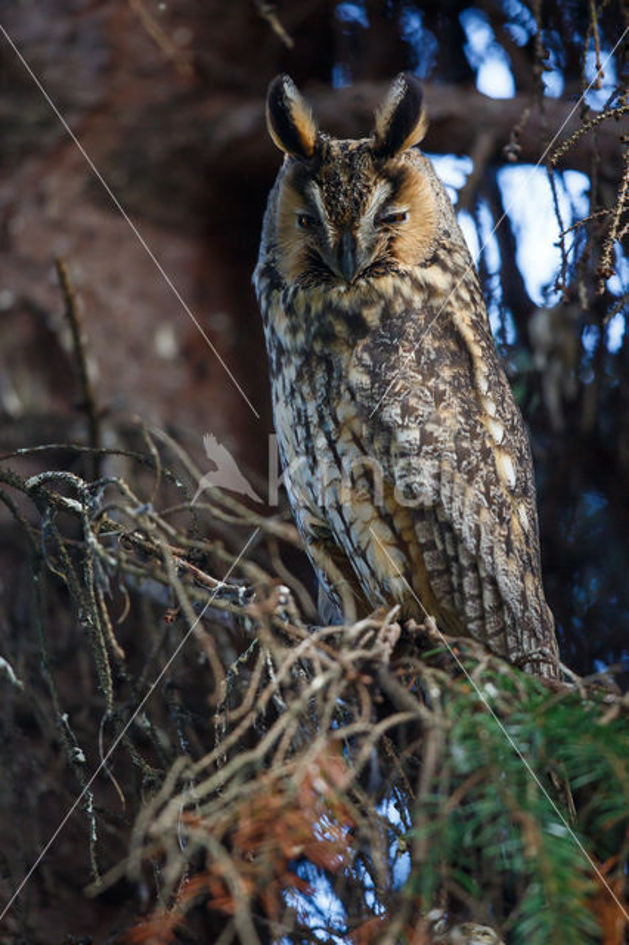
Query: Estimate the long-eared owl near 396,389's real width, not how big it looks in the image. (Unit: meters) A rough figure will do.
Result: I'd estimate 0.12 meters.
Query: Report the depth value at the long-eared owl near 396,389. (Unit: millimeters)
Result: I'd estimate 598 millimeters.
